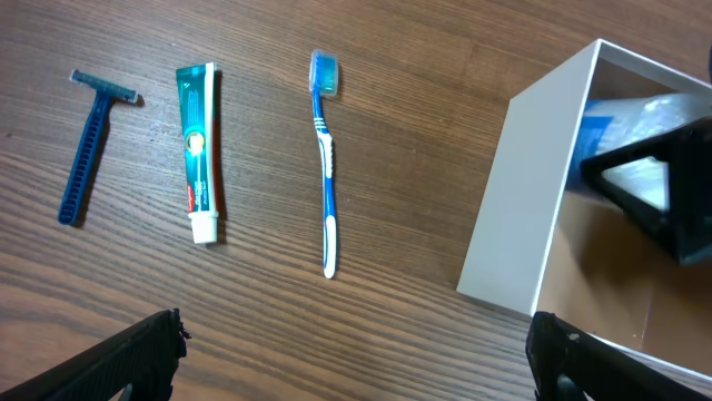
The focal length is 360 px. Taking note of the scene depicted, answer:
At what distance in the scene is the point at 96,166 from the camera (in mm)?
279

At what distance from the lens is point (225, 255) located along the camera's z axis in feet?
0.932

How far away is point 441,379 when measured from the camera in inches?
11.57

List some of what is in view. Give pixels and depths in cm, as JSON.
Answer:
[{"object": "toothbrush", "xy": [326, 160], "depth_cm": 29.2}]

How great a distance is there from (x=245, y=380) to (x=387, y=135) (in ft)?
0.746

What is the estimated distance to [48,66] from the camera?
0.284 meters

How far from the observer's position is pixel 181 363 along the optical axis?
27.2 centimetres

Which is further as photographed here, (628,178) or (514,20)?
(514,20)

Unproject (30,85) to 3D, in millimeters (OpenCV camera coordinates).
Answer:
(-255, -91, 280)

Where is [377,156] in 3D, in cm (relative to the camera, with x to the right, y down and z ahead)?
(1.9, -3.9, 30.9)

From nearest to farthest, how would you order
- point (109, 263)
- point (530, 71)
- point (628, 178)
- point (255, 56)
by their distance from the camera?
point (628, 178)
point (109, 263)
point (255, 56)
point (530, 71)

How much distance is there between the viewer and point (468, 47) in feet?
1.093

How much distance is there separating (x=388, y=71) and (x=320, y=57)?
0.061m

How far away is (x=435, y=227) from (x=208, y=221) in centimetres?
18.2

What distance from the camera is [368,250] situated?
0.979 feet

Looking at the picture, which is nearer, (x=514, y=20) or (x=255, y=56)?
(x=255, y=56)

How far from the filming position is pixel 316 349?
11.20 inches

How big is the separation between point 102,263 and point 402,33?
12.28 inches
